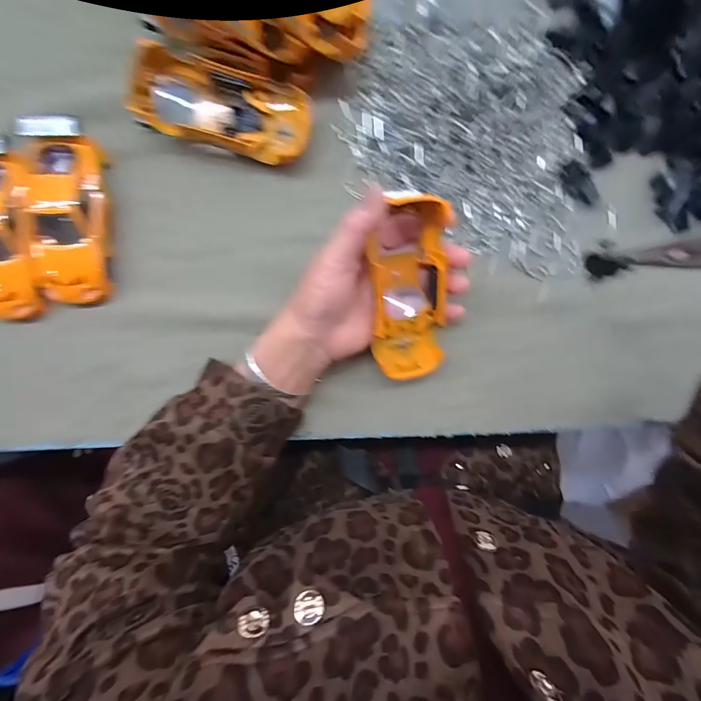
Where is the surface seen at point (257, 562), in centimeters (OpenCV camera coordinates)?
(-5.8, 13.3, 21.9)

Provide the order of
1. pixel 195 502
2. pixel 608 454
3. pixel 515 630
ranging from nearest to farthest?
1. pixel 515 630
2. pixel 195 502
3. pixel 608 454

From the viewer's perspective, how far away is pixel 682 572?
252 millimetres

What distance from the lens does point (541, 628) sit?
17.8 cm

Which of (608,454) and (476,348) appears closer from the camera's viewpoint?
(476,348)

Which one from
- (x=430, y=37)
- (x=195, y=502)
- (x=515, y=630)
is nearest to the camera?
(x=515, y=630)

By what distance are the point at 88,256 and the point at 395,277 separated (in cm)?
24.3

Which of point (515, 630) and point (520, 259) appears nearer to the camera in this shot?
point (515, 630)

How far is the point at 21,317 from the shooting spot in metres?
0.290

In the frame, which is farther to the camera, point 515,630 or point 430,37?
point 430,37

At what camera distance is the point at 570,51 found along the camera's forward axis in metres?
0.277

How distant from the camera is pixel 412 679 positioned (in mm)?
155

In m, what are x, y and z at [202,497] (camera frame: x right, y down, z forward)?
(-0.102, 0.102, 0.242)

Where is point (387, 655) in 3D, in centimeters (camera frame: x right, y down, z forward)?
(1.6, 13.3, 15.3)

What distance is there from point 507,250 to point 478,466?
0.220m

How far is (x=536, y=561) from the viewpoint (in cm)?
21.2

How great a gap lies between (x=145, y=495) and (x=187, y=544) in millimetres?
46

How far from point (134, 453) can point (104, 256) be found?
162 millimetres

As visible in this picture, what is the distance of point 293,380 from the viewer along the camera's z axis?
0.258m

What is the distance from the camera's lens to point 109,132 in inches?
11.45

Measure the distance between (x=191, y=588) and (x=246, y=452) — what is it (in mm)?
87

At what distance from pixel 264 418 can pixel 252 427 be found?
0.011 metres

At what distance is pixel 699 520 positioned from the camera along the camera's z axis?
0.775ft
